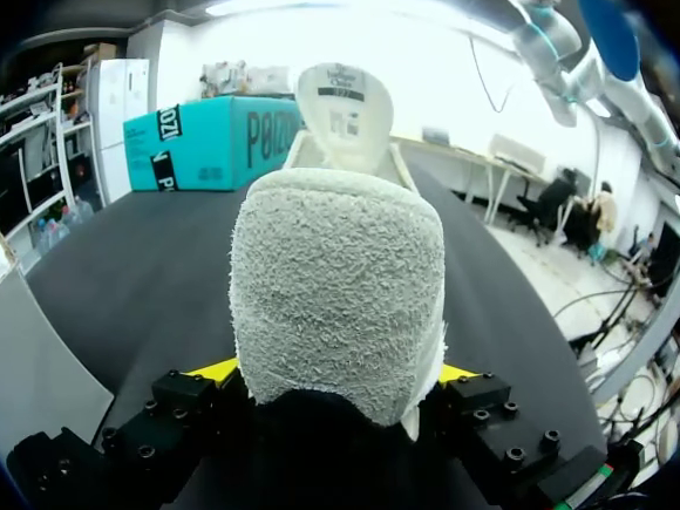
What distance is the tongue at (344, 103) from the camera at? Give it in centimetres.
It's 12.6 centimetres away.
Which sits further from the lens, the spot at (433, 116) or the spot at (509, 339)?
The spot at (433, 116), by depth.
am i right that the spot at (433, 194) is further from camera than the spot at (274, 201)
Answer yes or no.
yes
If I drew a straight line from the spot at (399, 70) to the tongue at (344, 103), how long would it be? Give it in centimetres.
315.0 centimetres
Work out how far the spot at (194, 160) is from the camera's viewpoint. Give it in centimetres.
Depth: 33.7 centimetres.
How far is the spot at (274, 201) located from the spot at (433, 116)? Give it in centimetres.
Close to 327.7 centimetres.
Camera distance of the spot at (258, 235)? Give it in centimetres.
Depth: 6.1 centimetres.
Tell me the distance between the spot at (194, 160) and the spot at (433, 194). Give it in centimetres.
Somewhere around 45.6 centimetres.
